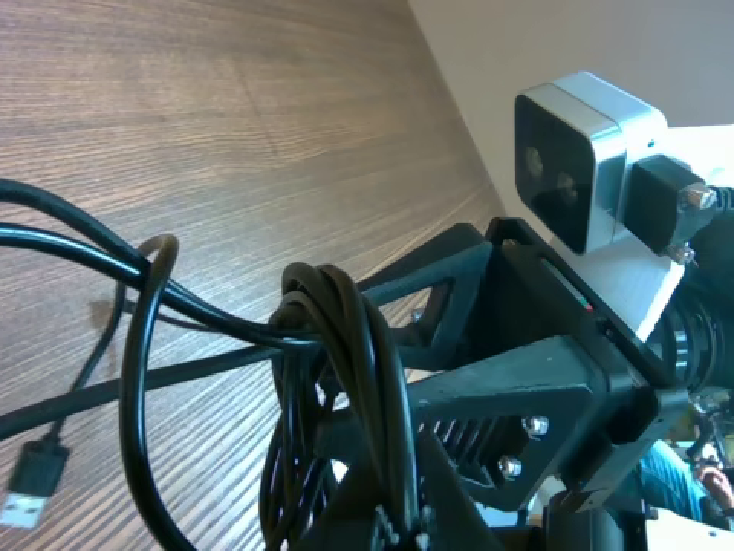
So how far away from us is the point at (691, 163) in this picture?
Answer: 12.8 centimeters
what is distance between the point at (583, 299) and the point at (31, 110)
Answer: 29.9 centimeters
Can you estimate how far the point at (691, 163) is from the point at (194, 406)?
Answer: 27.9 centimeters
So how far away from us is the point at (496, 192) in this picture?
Answer: 82.6 centimeters
Depth-wise, the point at (583, 299) or the point at (194, 406): which comes first?
Answer: The point at (583, 299)
What is the distance between the camera and the point at (31, 110)?
Answer: 28.4 centimeters
Along the viewing direction, how far away is the point at (352, 250)?
Answer: 46.8 centimeters
